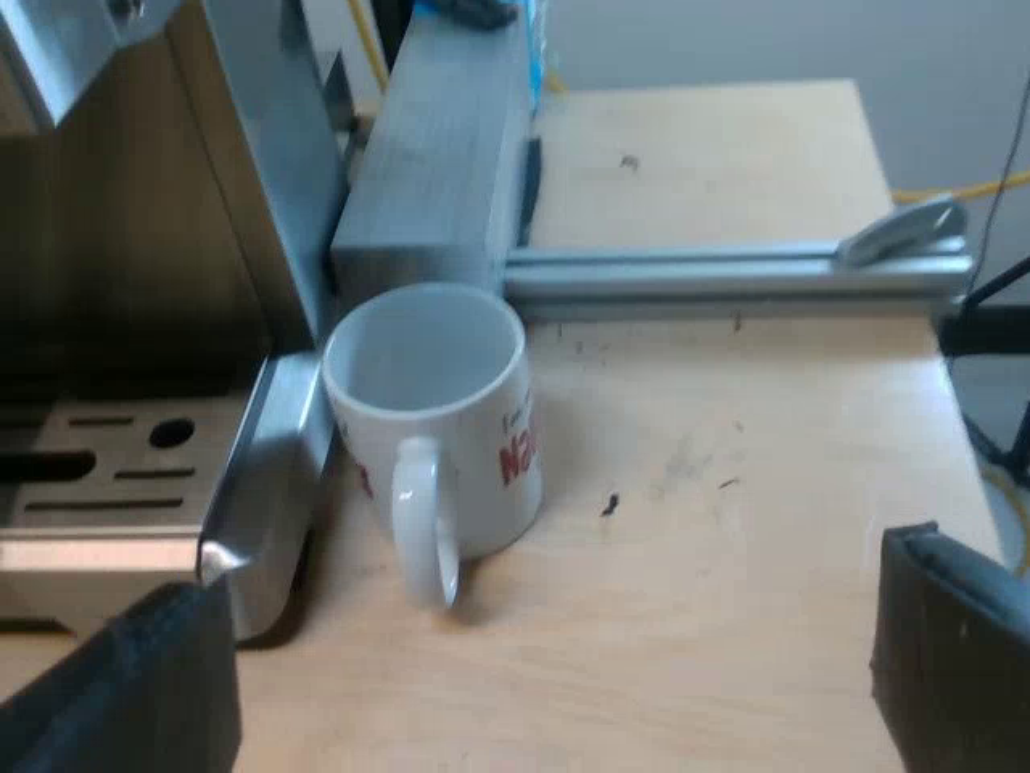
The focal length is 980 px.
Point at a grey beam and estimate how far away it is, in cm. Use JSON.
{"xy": [436, 161], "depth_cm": 52.6}
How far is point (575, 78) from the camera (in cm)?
118.6
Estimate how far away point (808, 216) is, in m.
0.596
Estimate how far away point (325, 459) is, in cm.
48.2
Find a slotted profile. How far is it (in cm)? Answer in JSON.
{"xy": [726, 276], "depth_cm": 52.0}
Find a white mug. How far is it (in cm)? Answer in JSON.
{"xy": [436, 417], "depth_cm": 36.6}
